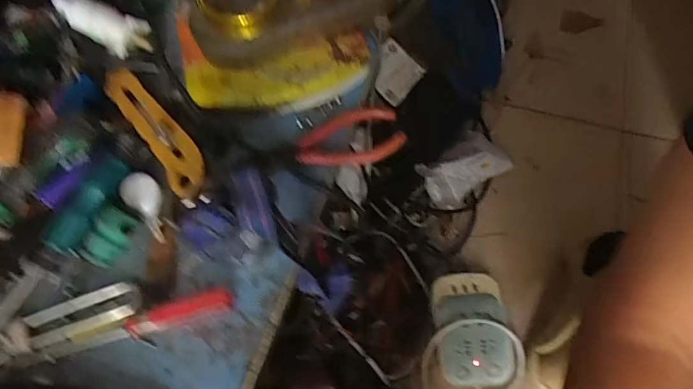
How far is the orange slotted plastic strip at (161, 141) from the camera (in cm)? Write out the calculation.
Edge pixels: (116, 69), (199, 192)
True size parallel to the image plane ≈ 12.8 cm
Size in pixels = √((199 - 116)² + (192 - 69)²) = 148 px
Focal length ≈ 460 px
Depth = focal length × true size / size in pixels = 460 × 12.8 / 148 = 39.8 cm
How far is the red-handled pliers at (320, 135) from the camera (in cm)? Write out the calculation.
Edge pixels: (246, 163), (402, 132)
True size parallel to the image plane ≈ 13.6 cm
Size in pixels = √((402 - 246)² + (163 - 132)²) = 159 px
Depth = focal length × true size / size in pixels = 460 × 13.6 / 159 = 39.3 cm
